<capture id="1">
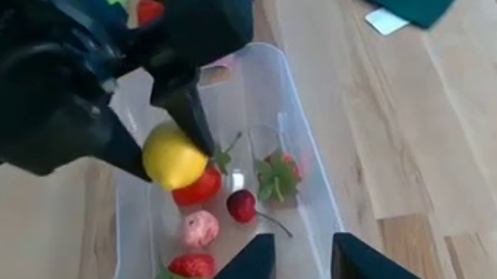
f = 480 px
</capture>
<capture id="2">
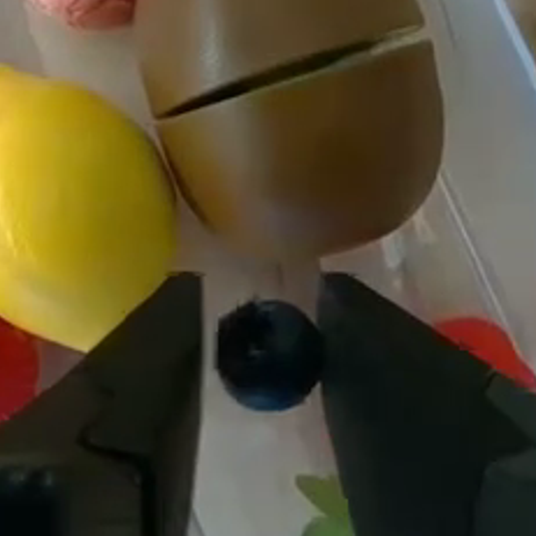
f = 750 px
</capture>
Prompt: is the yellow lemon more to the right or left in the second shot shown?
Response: Left.

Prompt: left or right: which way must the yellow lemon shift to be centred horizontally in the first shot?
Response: Right.

